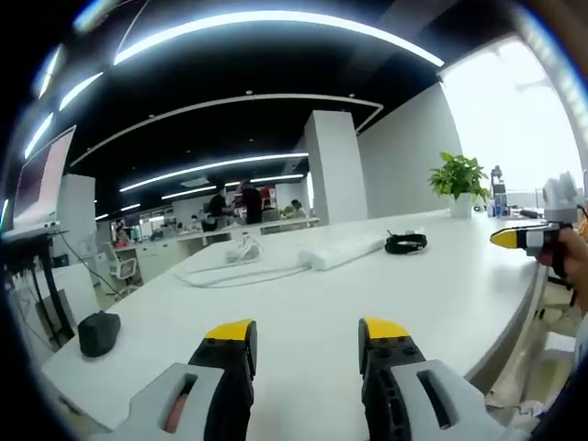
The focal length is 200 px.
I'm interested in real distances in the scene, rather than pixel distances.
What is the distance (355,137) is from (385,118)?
2.413ft

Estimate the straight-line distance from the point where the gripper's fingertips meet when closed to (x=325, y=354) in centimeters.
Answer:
5.4

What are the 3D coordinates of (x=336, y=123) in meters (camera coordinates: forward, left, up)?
(2.799, -0.546, 1.763)

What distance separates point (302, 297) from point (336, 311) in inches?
2.45

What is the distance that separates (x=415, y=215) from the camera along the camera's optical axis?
3.779 feet

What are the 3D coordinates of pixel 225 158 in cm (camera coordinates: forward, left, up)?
(403.9, 180.1, 169.6)

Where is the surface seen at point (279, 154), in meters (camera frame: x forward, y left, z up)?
(4.270, 0.546, 1.788)

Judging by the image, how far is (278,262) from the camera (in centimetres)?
44.9

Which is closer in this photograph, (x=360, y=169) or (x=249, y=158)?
(x=360, y=169)

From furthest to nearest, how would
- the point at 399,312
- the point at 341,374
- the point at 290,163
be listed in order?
the point at 290,163, the point at 399,312, the point at 341,374

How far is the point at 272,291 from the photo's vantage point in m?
0.281

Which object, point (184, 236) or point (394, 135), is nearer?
point (184, 236)

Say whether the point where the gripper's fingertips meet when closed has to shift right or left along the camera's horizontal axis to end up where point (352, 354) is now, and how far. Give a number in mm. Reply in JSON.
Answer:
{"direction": "right", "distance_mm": 41}

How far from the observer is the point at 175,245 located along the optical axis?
7.317ft

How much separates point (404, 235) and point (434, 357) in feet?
1.242

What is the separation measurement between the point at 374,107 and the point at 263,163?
2.910m

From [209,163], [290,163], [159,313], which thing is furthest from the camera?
[290,163]

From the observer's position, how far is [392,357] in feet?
0.206

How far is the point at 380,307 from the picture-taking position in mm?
192

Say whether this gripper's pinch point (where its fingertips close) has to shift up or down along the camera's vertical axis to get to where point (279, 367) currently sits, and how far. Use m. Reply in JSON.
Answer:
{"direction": "down", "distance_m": 0.054}

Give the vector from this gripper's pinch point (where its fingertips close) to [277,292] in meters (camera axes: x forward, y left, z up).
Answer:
(0.152, 0.036, -0.040)

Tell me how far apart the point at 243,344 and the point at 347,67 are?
286.5 cm

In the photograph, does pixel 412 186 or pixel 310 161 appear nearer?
pixel 412 186

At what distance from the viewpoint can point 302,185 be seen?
4.833m

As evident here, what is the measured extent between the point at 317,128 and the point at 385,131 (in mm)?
1238

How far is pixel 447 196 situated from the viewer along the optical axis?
84.9cm

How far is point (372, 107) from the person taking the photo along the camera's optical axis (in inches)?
106.10
